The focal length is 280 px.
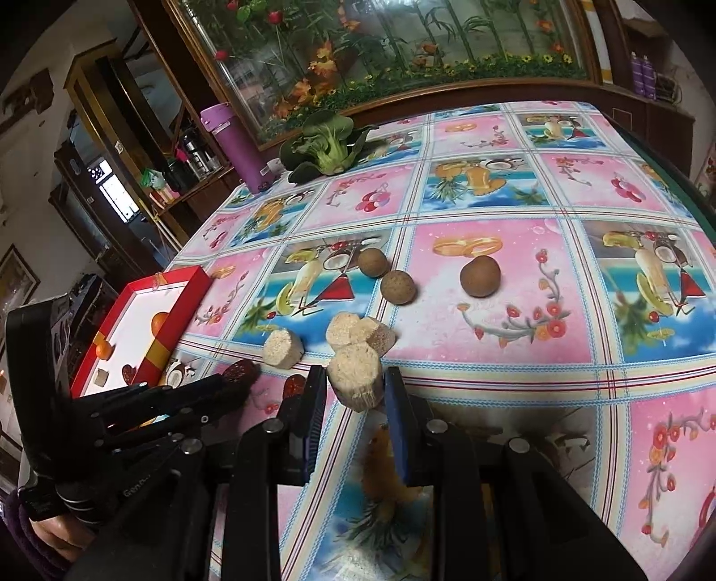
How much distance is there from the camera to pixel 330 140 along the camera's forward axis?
0.351m

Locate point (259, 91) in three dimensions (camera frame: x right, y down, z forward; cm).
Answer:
(-49.6, -109.3, 105.7)

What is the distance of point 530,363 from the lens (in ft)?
0.385

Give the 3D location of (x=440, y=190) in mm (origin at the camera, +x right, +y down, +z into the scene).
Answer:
(85, -111, 249)

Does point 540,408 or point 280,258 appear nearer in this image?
point 540,408

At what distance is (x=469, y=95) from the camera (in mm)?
801

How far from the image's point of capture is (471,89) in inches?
30.59

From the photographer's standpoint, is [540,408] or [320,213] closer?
[540,408]

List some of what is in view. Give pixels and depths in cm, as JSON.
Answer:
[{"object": "pale beige chunk", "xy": [356, 376], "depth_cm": 11.2}]

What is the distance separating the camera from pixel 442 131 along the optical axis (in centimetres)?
35.5

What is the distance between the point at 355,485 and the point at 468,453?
2.92 inches

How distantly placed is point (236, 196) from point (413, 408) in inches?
23.16

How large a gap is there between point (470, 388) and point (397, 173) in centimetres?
27.6

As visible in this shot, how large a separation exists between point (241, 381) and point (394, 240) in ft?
0.524

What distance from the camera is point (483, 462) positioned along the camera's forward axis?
0.208 ft

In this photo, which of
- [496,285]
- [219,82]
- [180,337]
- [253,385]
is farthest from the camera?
[219,82]

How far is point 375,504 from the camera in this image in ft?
0.335

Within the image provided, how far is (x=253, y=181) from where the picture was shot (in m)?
0.490
